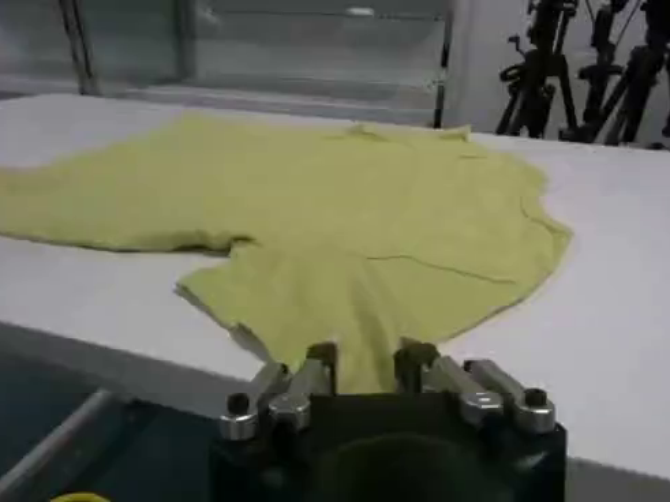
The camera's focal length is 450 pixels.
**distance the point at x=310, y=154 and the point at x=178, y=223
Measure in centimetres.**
The distance of the point at x=310, y=154 from the point at x=178, y=223 is about 23.5 cm.

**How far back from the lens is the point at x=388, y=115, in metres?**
From the lens, the point at x=388, y=115 is about 1.158 m away.

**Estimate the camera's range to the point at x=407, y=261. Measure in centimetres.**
Along the camera's viewing axis, the point at x=407, y=261 is 31.5 cm out.

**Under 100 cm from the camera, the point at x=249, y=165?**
Yes.

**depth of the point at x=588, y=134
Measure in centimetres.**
The point at x=588, y=134 is at a depth of 114.9 cm.

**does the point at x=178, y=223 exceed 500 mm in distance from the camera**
No.

